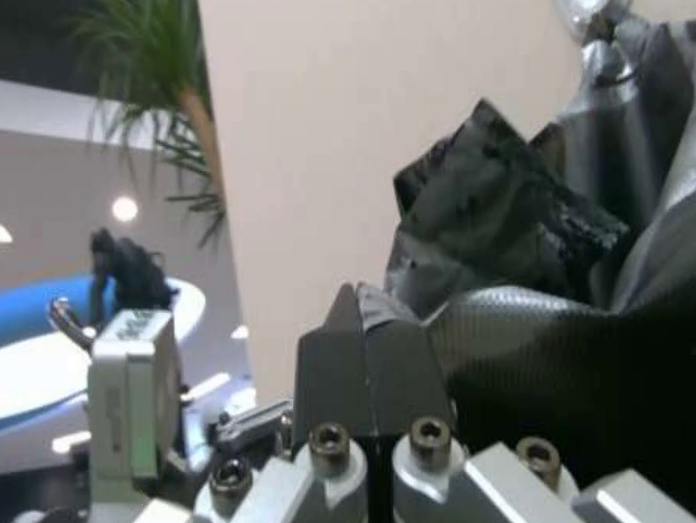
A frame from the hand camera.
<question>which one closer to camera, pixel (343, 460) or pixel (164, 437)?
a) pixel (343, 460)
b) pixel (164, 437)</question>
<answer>a</answer>
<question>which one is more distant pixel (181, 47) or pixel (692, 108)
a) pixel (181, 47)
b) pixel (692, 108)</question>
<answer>a</answer>
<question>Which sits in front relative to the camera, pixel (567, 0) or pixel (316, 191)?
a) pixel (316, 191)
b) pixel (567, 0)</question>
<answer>b</answer>
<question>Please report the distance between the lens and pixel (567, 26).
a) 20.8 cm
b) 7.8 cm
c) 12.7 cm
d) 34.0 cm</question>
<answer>d</answer>
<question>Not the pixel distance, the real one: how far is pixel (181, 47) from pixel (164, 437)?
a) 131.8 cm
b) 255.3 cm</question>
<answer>a</answer>
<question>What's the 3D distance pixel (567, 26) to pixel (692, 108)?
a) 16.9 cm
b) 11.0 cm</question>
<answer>b</answer>
